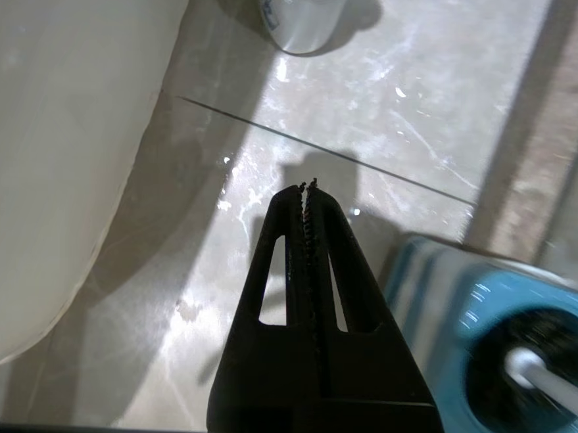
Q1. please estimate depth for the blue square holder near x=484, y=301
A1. I'd estimate 228 mm.

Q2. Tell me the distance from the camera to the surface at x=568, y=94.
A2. Roughly 356 mm from the viewpoint.

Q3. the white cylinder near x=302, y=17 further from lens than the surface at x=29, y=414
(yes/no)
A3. no

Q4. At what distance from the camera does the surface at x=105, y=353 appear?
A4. It's roughly 390 mm from the lens.

